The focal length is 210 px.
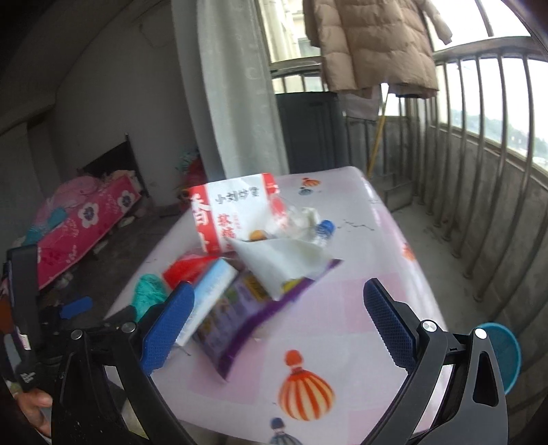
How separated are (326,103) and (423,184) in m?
0.889

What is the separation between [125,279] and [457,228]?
2.010m

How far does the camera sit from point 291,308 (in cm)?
29.3

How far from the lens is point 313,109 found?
2.971 ft

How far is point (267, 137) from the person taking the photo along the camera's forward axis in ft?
3.184

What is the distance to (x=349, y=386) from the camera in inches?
6.89

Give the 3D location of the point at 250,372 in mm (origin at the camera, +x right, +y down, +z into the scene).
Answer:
(-33, 177, 211)

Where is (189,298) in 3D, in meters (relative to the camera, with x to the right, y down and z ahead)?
(-0.045, 0.037, 0.098)

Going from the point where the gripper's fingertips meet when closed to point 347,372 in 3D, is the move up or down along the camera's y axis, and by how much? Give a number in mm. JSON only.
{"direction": "down", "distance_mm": 132}

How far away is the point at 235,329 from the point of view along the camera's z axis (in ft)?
0.642

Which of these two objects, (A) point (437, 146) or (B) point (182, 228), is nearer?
(B) point (182, 228)

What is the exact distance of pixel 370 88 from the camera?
61.2cm

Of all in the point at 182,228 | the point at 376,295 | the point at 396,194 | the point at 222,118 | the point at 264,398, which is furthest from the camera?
the point at 396,194

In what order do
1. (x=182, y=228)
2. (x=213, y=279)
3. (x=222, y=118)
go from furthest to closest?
(x=222, y=118) > (x=182, y=228) > (x=213, y=279)

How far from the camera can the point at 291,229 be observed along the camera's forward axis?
0.395m

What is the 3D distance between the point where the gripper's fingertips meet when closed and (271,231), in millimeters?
260

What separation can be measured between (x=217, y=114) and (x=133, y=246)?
132.7 centimetres

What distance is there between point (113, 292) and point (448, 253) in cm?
196.2

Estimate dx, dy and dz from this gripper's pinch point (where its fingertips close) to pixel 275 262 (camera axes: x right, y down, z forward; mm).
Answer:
(-3, 0, 88)

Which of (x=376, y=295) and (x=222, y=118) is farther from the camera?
(x=222, y=118)

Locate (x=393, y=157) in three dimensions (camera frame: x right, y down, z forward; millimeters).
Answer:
(906, -544, 1395)

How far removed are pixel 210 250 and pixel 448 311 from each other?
857 mm

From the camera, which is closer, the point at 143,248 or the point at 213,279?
the point at 213,279

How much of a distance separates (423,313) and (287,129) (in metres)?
0.970

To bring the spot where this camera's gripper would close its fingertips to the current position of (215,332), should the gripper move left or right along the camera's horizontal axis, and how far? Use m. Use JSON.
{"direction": "left", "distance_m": 0.072}

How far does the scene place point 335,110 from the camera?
0.891 meters

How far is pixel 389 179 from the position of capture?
1349 mm
